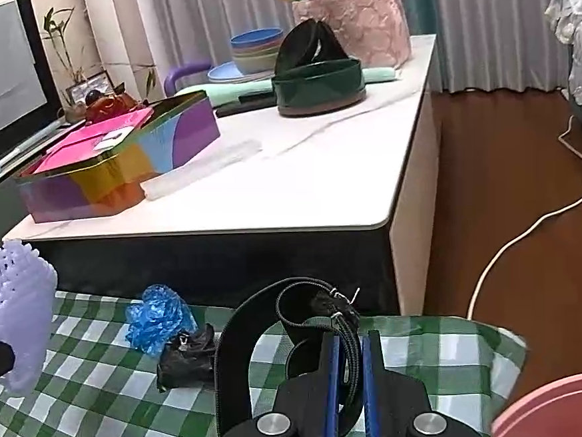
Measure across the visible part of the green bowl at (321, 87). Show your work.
Real size ≈ 13.4 cm
Edges: (275, 96), (363, 78)
Size in the image = √((363 - 275)² + (96 - 78)²) = 90 px
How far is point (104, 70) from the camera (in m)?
1.603
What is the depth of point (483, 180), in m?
1.187
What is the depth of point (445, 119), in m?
1.695
